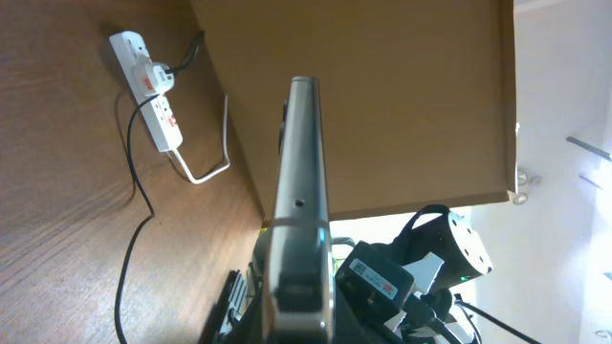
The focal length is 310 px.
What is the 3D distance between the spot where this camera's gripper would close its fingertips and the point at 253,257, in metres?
0.86

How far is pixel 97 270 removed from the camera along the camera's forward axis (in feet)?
1.29

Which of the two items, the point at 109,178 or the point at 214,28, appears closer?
the point at 109,178

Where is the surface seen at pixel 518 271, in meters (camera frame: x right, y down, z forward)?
(2.062, 0.962, 2.987)

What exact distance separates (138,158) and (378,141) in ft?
2.14

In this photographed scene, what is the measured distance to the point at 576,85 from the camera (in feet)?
8.04

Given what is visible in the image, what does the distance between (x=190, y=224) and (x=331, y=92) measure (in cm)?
52.9

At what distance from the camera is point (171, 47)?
2.267 ft

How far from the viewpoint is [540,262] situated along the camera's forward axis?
2.93 m

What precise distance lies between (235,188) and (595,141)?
3106 millimetres

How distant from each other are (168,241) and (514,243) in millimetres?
3269

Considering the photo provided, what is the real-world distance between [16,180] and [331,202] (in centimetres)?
80.5

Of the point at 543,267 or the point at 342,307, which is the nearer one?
the point at 342,307

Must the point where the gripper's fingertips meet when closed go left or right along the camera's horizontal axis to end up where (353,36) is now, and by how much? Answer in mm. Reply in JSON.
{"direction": "right", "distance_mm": 127}

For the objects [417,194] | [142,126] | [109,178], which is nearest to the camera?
[109,178]

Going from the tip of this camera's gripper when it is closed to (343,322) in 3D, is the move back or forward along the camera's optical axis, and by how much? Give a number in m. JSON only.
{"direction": "back", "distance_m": 0.031}

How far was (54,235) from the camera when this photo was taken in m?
0.35

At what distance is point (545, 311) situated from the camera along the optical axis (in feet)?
10.16

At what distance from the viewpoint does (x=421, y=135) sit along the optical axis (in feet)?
2.99

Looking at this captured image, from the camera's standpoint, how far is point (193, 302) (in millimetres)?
582

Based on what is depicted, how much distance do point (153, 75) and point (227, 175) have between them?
0.38 meters

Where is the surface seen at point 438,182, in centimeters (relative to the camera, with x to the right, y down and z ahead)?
(40.8, 3.1, 96.0)

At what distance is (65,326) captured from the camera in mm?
340

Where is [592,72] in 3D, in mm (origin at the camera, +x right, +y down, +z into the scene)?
(2237, -790, 2407)

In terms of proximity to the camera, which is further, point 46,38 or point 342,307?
point 46,38

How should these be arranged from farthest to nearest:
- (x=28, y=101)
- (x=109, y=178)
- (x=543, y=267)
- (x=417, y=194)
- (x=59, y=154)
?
(x=543, y=267)
(x=417, y=194)
(x=109, y=178)
(x=59, y=154)
(x=28, y=101)

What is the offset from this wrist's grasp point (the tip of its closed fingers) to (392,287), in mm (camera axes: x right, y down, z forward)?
(51, 33, 86)
